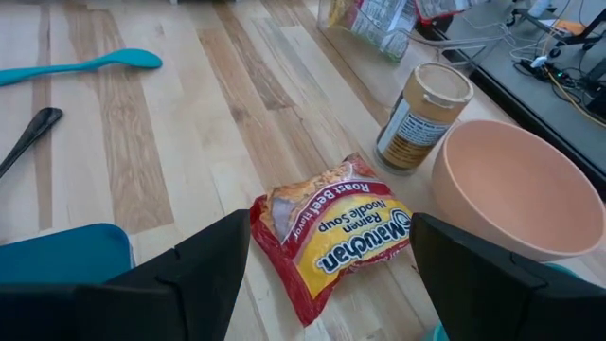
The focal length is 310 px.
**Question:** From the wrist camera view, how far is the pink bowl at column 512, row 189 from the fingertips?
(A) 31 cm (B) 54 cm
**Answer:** (A)

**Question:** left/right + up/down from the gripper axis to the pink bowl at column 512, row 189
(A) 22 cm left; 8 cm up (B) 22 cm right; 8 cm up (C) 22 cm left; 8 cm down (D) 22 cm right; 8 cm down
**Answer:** (D)

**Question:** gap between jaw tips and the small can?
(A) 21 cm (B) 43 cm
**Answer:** (A)

